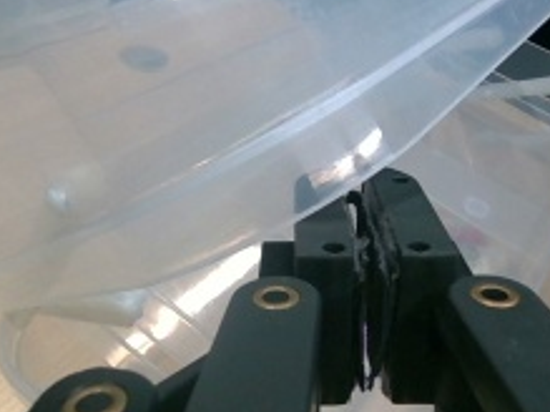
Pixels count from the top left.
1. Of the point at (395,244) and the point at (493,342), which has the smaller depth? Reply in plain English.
The point at (493,342), I think.
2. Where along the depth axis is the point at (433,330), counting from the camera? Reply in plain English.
3.2 inches.
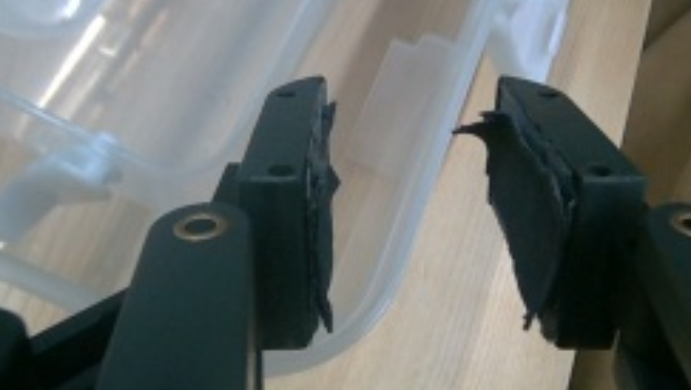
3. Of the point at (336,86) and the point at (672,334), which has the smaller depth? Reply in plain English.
The point at (672,334), I think.
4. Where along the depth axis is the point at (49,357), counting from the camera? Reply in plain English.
2.7 inches.
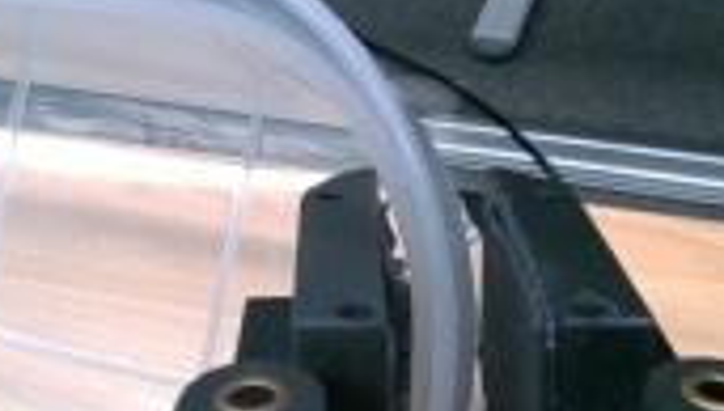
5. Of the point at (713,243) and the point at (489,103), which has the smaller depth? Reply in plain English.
The point at (713,243), I think.
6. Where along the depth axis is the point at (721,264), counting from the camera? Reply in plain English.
11.8 inches.
